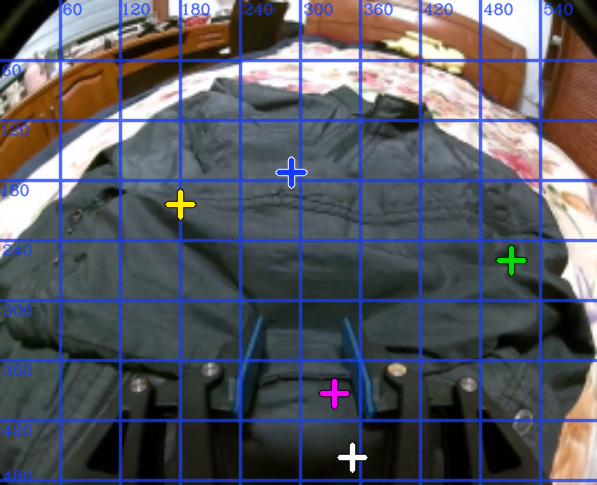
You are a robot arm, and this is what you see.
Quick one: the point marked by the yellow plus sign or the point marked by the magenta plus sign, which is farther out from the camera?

The point marked by the yellow plus sign.

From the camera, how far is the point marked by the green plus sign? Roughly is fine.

156 mm, roughly.

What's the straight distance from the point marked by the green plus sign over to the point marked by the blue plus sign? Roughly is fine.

They're about 200 mm apart.

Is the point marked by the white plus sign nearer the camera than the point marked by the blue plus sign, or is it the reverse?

The point marked by the white plus sign is nearer.

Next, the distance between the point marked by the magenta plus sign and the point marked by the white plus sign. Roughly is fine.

31 mm

